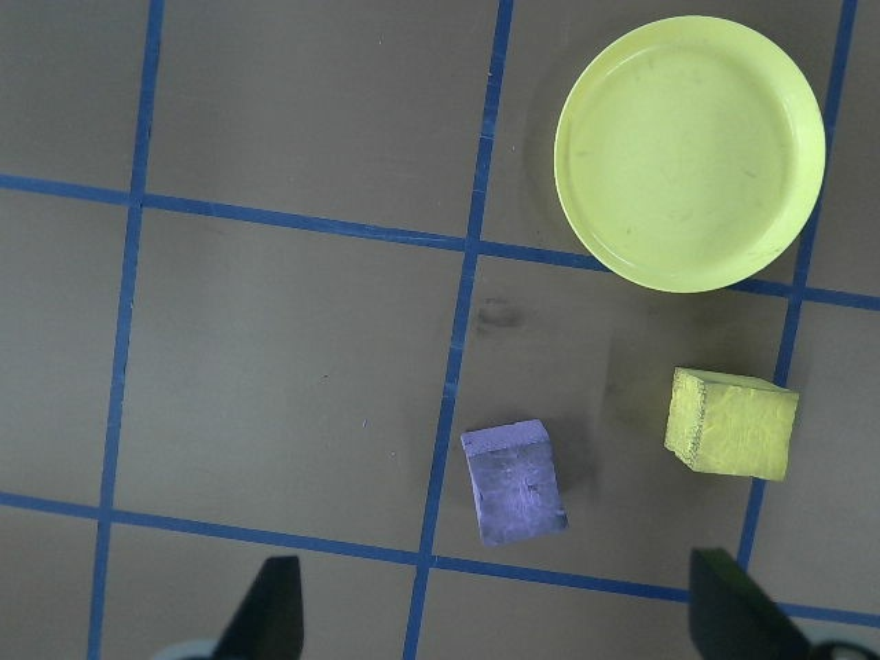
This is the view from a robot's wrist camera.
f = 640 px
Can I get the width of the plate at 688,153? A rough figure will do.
Approximately 185 millimetres.
